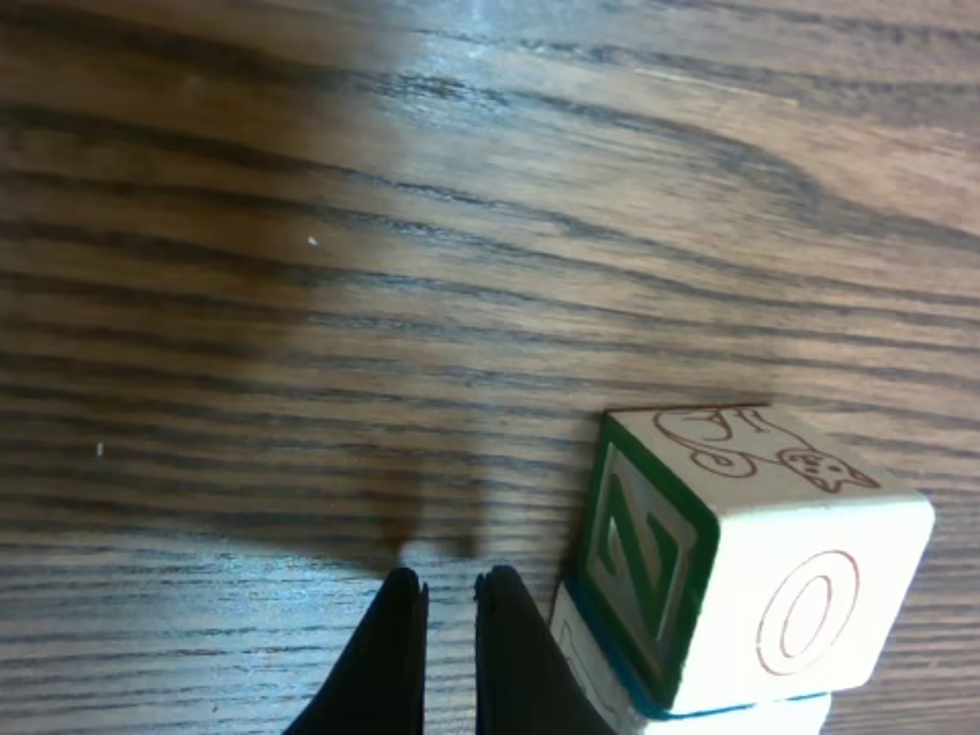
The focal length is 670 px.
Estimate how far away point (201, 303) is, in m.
0.081
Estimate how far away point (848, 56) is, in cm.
8.7
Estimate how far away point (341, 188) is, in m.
0.079
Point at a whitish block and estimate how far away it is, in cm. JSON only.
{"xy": [758, 533], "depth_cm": 7.5}
